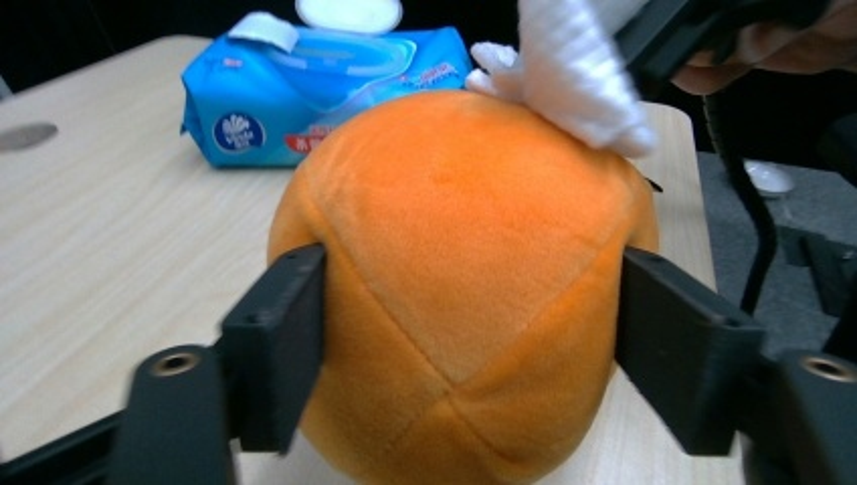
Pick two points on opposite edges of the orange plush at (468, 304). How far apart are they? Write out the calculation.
Real size ≈ 7.6 cm
Opposite edges: (271, 232), (610, 356)
Size in the image = √((610 - 271)² + (356 - 232)²) = 361 px
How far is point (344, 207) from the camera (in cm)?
8.5
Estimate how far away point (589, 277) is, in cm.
8.1
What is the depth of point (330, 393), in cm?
8.7
